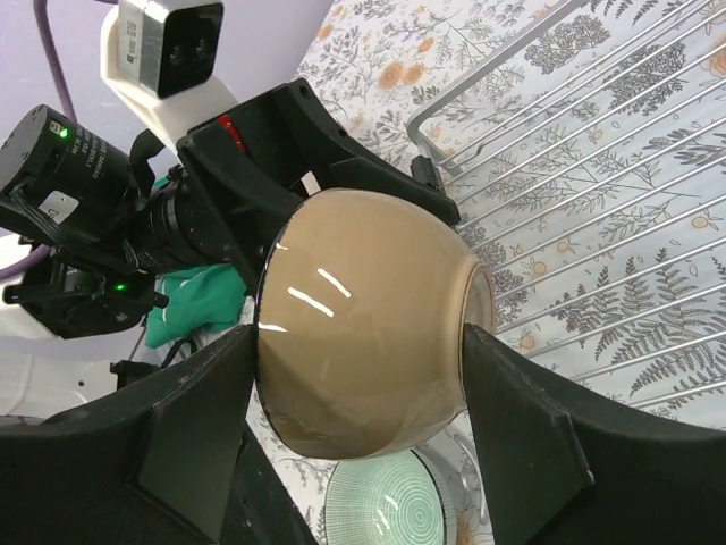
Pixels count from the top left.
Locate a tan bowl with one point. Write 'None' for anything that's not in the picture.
column 363, row 284
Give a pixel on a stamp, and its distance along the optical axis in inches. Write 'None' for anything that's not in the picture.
None
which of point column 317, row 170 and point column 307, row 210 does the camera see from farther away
Point column 317, row 170.
